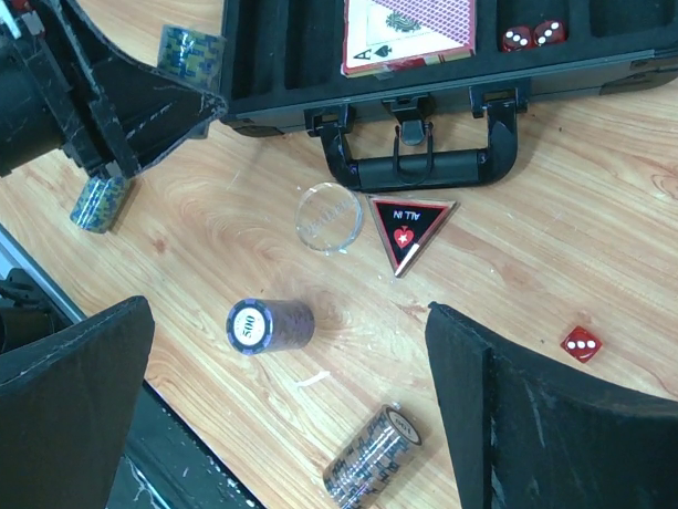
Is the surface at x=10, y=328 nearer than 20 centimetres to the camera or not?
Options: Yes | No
No
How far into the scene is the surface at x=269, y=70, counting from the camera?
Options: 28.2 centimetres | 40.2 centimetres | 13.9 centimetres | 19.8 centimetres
40.2 centimetres
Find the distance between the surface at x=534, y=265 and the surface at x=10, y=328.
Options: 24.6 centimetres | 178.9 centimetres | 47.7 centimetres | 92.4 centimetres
47.7 centimetres
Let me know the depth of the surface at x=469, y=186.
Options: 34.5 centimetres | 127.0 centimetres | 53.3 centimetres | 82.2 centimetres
34.5 centimetres
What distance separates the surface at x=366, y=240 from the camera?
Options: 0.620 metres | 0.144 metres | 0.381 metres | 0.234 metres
0.381 metres
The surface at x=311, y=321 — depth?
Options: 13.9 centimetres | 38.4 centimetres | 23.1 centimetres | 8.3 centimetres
38.4 centimetres
